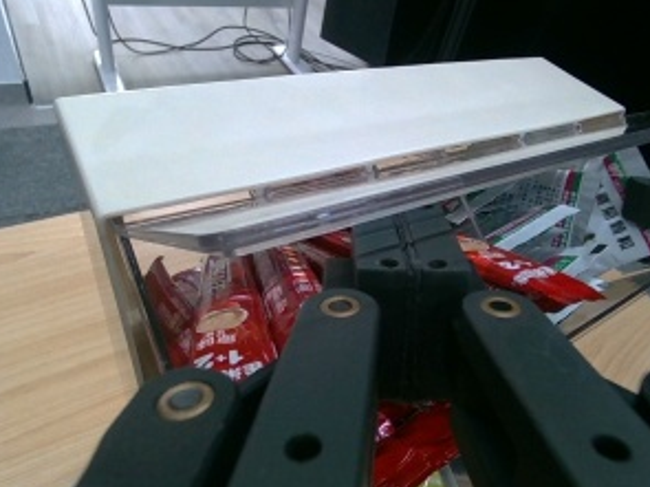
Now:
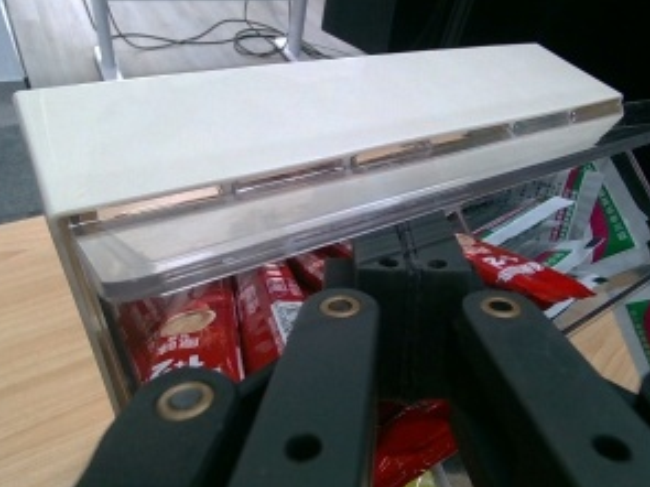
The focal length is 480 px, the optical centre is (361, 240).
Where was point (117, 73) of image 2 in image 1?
[117, 78]
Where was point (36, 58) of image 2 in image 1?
[35, 61]
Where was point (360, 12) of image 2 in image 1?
[359, 21]
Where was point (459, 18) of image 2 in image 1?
[457, 29]
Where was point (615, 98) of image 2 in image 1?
[618, 111]
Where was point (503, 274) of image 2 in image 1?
[519, 277]
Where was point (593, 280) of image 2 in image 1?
[598, 285]
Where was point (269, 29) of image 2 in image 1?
[268, 36]
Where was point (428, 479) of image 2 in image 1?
[436, 478]
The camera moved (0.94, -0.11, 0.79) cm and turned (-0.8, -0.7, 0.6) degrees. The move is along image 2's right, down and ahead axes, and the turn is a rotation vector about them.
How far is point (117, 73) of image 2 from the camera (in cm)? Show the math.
Same point in image 1: (117, 78)
Lens distortion: small
Corrected for the turn = (117, 78) rotated by (0.8, 0.7, -0.6) degrees = (121, 74)
Disparity in x = 121 - 117 = 4 px, too small to triangulate
Estimated depth ~ 171.2 cm
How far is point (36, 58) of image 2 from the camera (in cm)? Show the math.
Same point in image 1: (35, 61)
Lens distortion: small
Corrected for the turn = (35, 61) rotated by (0.8, 0.7, -0.6) degrees = (40, 58)
Disparity in x = 40 - 36 = 4 px, too small to triangulate
Estimated depth ~ 171.7 cm
